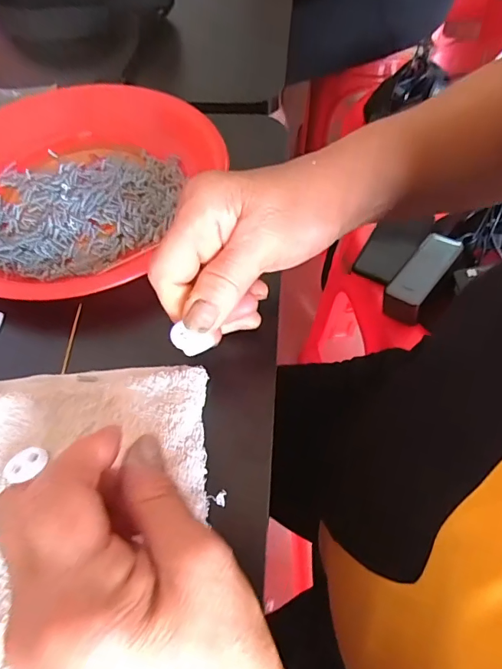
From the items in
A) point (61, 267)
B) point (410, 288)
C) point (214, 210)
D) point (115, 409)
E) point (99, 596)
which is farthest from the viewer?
point (410, 288)

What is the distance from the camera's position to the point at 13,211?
0.366m

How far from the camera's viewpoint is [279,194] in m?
0.222

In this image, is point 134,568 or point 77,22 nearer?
point 134,568

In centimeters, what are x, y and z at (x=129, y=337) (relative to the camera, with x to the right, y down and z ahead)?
(-9.1, 0.3, 34.0)

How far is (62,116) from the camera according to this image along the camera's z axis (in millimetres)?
420

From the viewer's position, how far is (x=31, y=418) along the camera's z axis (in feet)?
0.842

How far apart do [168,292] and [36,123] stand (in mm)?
284

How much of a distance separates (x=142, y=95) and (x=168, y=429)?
0.315m

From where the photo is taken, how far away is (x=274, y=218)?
8.60 inches

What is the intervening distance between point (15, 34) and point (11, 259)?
0.321m

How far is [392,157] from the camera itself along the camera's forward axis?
0.860 feet

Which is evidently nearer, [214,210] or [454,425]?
[214,210]

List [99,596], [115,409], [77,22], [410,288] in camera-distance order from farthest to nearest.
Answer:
1. [410,288]
2. [77,22]
3. [115,409]
4. [99,596]

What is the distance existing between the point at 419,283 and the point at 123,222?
1.295ft

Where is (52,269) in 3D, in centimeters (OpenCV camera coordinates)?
(-14.4, -4.6, 33.3)

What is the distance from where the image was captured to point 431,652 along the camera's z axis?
187 mm

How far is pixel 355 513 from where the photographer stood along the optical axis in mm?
360

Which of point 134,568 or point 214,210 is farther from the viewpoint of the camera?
point 214,210

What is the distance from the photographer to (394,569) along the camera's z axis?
0.325 m

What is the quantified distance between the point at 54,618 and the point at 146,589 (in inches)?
1.03

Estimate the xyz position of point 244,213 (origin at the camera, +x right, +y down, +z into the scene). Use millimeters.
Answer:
(-3, -57, 220)

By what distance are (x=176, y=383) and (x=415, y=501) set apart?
9.03 inches
